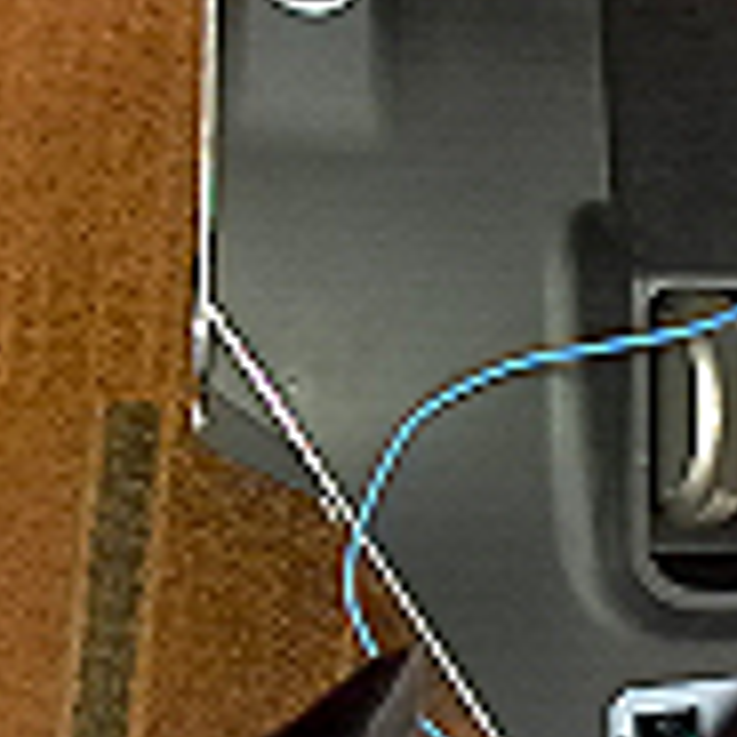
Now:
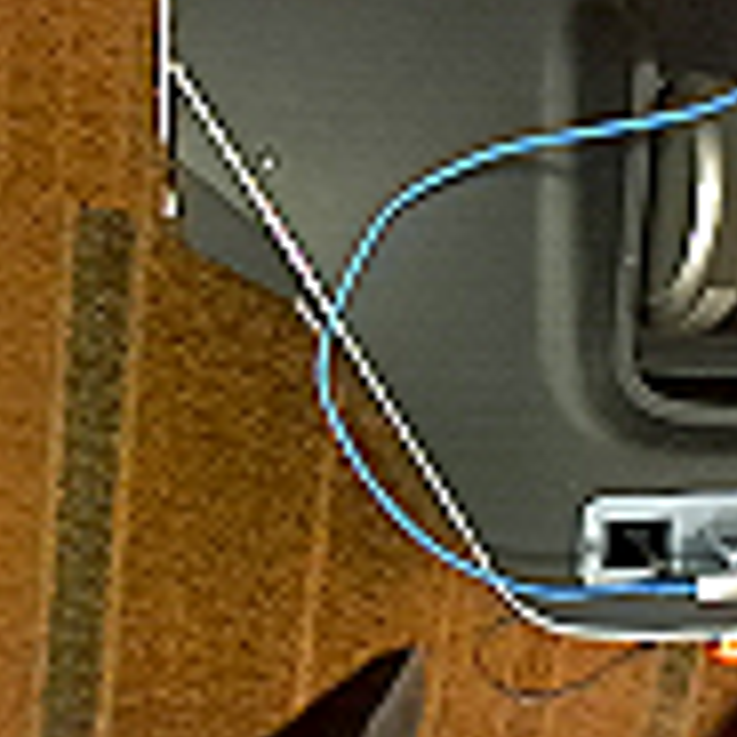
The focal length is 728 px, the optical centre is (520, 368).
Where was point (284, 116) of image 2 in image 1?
[310, 340]
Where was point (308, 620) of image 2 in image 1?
out of view
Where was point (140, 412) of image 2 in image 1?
[161, 597]
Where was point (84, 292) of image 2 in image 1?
[110, 484]
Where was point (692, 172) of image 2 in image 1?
[693, 380]
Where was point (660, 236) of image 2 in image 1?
[668, 439]
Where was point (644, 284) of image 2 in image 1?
[654, 484]
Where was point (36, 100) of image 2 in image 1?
[72, 308]
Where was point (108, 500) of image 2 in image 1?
[124, 692]
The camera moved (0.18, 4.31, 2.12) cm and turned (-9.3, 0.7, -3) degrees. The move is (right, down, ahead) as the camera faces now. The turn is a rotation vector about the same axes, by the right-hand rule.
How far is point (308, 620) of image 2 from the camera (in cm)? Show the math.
Match in image 1: out of view, so can't triangulate
Depth by eye ≈ 72.6 cm
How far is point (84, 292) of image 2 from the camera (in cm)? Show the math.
Match in image 1: (110, 484)
Lens distortion: small
With the camera's turn undone = (110, 484) rotated by (9.3, -0.7, 3) degrees = (100, 344)
Disparity in y = 344 - 292 = 52 px
Pixels from centre = 344 - 368 = -24 px
Depth = (focal length * move down - pixels from centre * move ahead) / disparity = (728 * 4.31 - (-24) * 2.12) / 52 = (3137.68 - (-50.88)) / 52 = 3188.56 / 52 = 61.3 cm
